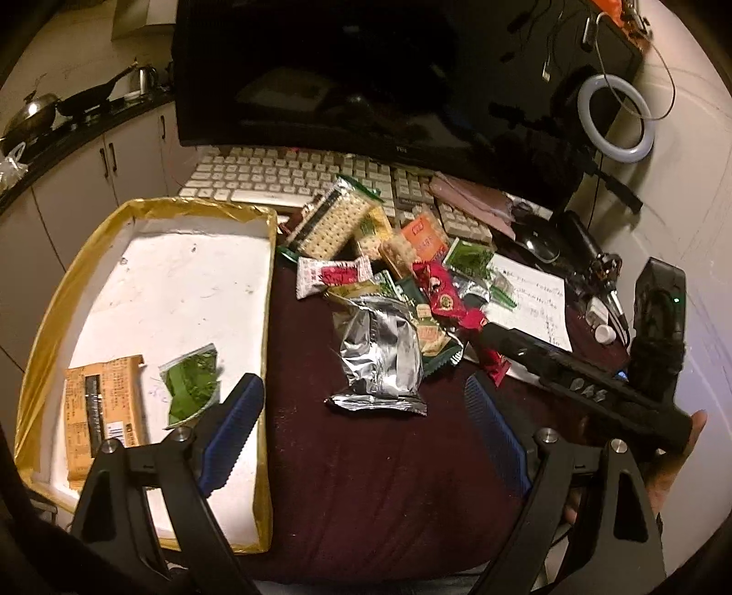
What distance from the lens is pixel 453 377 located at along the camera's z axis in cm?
22.3

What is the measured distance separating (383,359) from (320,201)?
6.56 inches

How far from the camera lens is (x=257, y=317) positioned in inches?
8.76

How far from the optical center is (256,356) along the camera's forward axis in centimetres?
19.8

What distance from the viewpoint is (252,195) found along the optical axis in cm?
30.0

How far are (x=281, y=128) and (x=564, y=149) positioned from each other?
0.46 meters

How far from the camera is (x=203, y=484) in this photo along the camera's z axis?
5.4cm

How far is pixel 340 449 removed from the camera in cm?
16.8

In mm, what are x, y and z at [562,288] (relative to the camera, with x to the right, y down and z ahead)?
(280, -21, 324)

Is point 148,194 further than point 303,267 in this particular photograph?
Yes

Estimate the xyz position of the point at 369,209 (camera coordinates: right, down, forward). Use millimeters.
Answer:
(8, -93, 270)

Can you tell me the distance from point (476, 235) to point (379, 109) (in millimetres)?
223

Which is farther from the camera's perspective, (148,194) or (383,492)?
(148,194)

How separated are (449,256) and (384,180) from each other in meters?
0.15

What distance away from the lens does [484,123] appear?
13.24 inches

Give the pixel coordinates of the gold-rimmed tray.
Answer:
[263, 293]

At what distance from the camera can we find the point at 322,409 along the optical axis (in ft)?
0.61

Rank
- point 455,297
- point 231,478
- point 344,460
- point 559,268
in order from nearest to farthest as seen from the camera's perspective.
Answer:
point 231,478 < point 344,460 < point 455,297 < point 559,268
